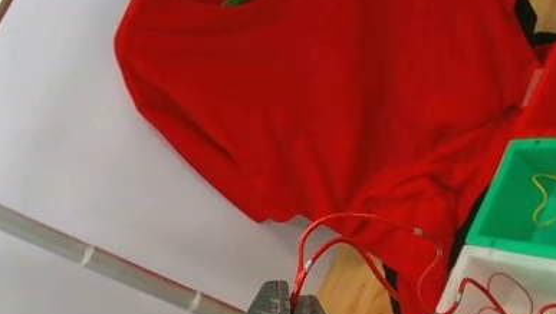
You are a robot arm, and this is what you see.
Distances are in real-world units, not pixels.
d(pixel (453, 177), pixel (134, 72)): 39.7 cm
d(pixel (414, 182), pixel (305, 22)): 22.7 cm
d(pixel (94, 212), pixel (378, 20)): 40.2 cm
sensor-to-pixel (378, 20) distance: 70.7 cm
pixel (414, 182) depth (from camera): 74.4 cm
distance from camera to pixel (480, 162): 74.0 cm
